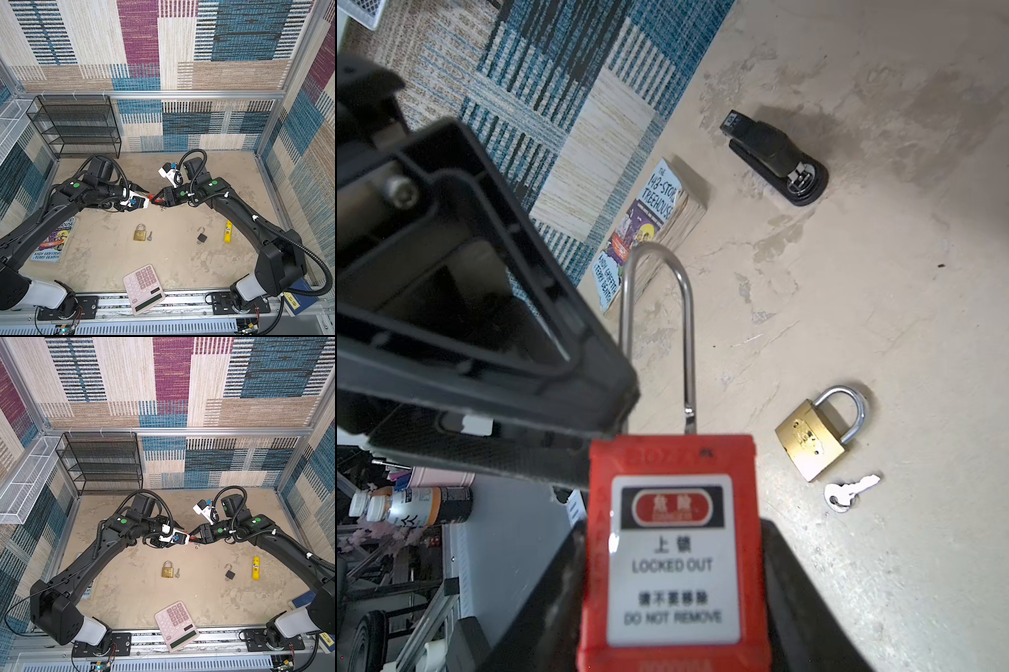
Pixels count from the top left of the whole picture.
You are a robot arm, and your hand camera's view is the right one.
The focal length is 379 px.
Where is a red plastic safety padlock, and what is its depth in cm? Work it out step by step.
Location: (671, 558)
Opposite edges: (591, 457), (754, 457)
Span in the image = 754 - 591 = 163 px
Real span ≈ 3.7 cm
Distance = focal length · real span / span in the image = 379 · 3.7 / 163 = 8.6 cm
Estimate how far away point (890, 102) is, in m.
0.333
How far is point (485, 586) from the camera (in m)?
0.653
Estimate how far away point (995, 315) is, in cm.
24.6
